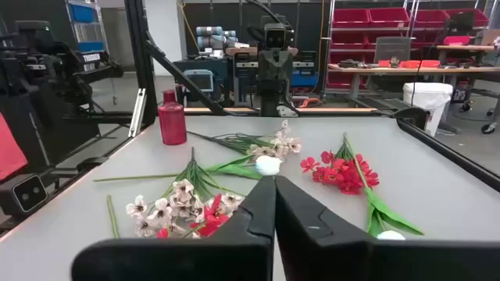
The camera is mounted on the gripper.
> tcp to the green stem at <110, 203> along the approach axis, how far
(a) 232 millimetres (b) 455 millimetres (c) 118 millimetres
(a)
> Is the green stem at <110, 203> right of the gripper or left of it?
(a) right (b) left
(b)
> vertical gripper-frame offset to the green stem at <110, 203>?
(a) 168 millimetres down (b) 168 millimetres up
(a)
